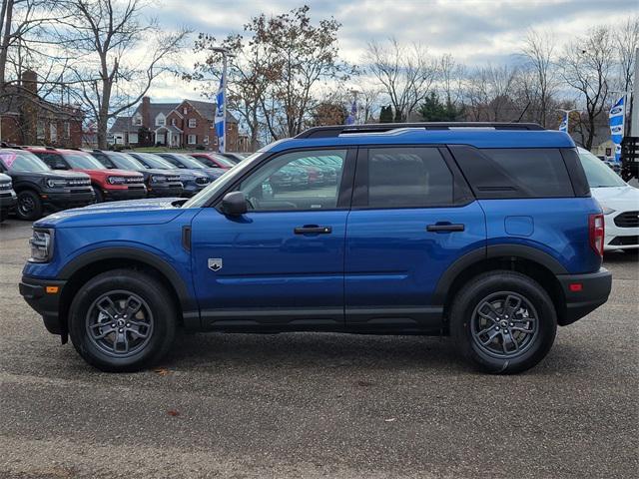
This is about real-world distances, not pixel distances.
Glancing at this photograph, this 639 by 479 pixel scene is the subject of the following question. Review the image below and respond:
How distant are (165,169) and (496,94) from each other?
42750mm

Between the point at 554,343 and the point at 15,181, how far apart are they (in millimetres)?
14726

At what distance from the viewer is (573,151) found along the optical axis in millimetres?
4961

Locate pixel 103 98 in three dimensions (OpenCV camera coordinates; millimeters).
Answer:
(-14668, -9587, 43938)

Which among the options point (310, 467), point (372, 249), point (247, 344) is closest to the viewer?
point (310, 467)

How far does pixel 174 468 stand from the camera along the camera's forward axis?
351 cm

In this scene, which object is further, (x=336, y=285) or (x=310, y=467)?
(x=336, y=285)

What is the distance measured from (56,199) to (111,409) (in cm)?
1310

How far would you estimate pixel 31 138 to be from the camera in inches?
1467

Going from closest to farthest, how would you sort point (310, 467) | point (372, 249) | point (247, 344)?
1. point (310, 467)
2. point (372, 249)
3. point (247, 344)

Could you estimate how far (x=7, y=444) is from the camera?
3.81 meters

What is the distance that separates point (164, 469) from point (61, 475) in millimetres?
538

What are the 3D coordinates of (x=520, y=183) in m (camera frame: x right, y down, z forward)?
(1.53, -0.43, 4.92)

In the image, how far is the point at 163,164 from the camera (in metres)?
23.2

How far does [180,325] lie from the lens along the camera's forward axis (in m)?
5.13

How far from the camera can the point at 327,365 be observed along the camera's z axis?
523 cm

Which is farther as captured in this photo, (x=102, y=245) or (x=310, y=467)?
(x=102, y=245)

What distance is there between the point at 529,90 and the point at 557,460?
187 feet

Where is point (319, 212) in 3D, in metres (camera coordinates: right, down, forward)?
(0.00, -0.21, 4.84)

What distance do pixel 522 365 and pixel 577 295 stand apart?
670 millimetres

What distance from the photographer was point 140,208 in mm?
5172

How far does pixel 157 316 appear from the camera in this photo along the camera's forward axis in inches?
192

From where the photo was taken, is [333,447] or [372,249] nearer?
[333,447]
